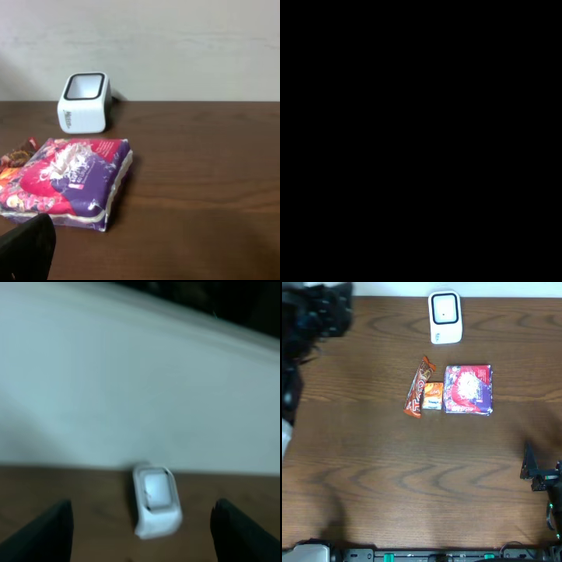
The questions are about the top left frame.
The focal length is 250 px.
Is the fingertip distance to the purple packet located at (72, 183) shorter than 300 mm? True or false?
True
